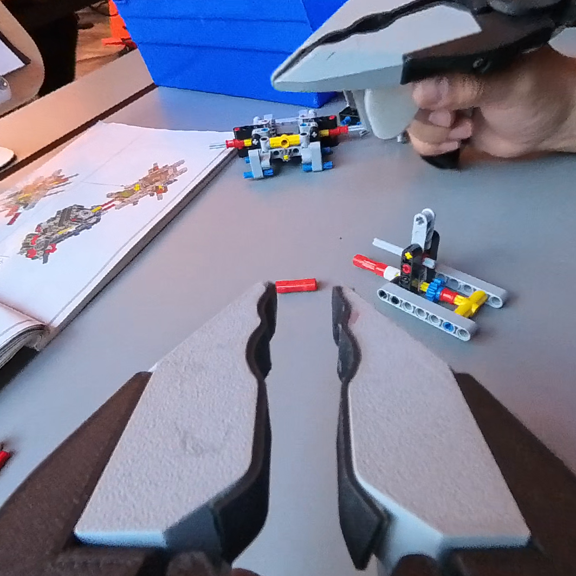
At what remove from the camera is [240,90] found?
20.01 inches

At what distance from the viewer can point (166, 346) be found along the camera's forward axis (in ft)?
0.820

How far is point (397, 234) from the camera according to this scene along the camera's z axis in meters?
0.285

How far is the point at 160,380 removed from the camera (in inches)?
3.62

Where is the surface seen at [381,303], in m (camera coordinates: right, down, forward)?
(0.053, 0.011, 0.243)

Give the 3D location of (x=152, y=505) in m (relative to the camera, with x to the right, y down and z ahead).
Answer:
(-0.021, 0.034, 0.065)

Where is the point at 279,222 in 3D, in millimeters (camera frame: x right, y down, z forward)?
(-5, -44, 319)

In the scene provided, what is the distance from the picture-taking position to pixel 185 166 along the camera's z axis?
402mm

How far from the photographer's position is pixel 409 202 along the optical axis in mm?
308

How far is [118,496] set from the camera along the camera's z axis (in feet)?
0.220

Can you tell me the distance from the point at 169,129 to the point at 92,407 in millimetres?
344

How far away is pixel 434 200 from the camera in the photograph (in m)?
0.305

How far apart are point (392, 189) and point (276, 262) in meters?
0.107

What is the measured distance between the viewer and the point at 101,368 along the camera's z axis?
246mm
